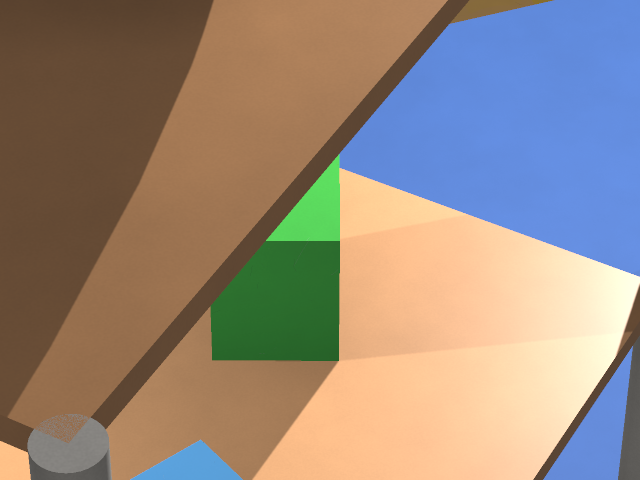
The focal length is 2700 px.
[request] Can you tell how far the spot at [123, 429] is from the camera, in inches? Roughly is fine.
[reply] 40 inches
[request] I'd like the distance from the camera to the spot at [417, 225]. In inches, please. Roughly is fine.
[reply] 43 inches
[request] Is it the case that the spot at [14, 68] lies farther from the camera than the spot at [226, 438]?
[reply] no
